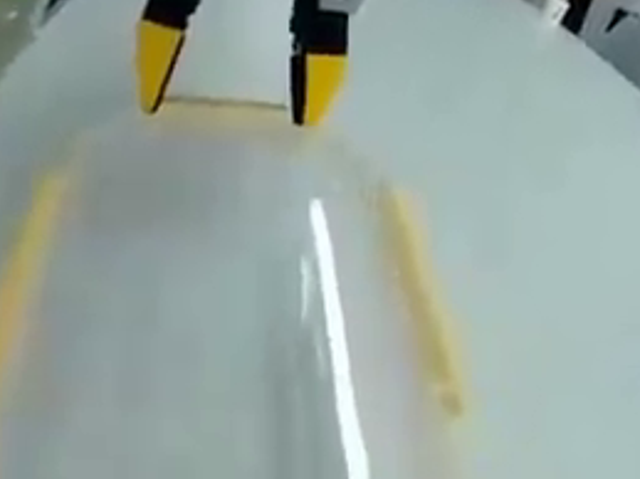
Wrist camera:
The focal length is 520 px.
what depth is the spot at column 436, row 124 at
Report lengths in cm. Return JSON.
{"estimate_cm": 48.5}
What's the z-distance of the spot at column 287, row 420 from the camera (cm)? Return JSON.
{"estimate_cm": 20.9}
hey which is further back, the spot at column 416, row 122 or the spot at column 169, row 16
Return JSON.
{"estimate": "spot at column 416, row 122"}
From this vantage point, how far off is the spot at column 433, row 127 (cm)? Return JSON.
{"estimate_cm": 47.8}
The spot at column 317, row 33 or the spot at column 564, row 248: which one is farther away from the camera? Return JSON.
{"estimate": "spot at column 564, row 248"}
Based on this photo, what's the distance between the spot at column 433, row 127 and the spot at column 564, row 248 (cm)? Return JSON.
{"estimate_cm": 16.4}
